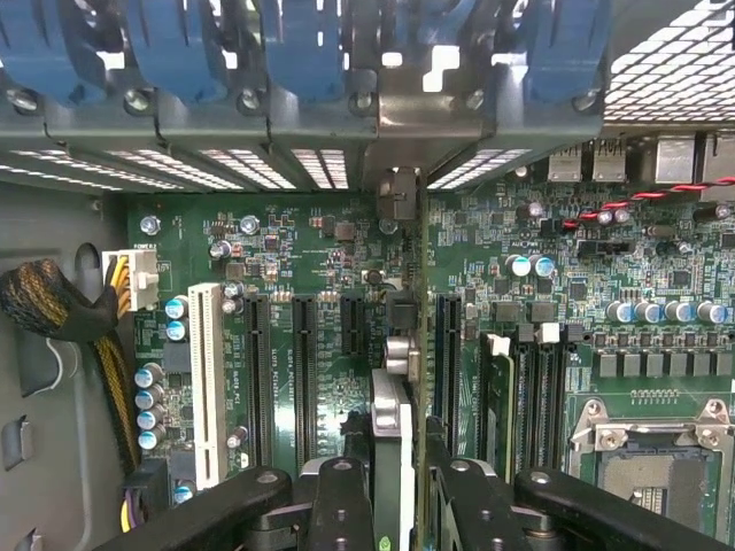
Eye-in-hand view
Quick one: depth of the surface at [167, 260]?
Around 19.1 centimeters.
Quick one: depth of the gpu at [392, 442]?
Around 12.5 centimeters.
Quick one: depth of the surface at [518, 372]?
Around 19.7 centimeters.
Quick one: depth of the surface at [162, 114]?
Around 8.2 centimeters.
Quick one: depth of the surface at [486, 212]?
Around 19.3 centimeters.
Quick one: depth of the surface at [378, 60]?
Around 8.1 centimeters.
